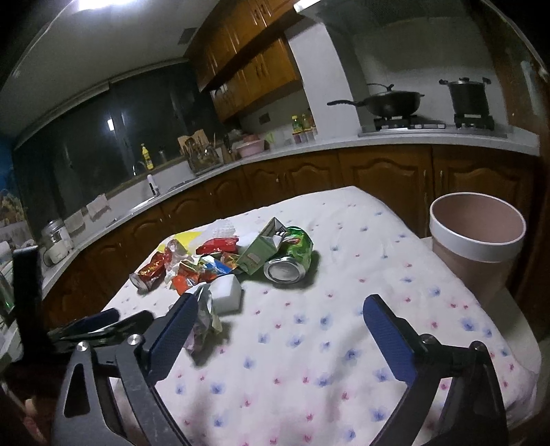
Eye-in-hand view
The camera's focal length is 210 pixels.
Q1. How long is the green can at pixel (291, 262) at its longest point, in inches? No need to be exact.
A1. roughly 3 in

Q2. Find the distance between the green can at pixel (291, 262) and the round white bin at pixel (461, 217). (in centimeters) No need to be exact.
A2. roughly 38 cm

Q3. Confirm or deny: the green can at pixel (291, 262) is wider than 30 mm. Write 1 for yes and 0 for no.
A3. 1

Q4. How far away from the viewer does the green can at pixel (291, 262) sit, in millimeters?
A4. roughly 267 mm

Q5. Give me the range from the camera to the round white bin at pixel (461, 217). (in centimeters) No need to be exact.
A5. roughly 32 cm

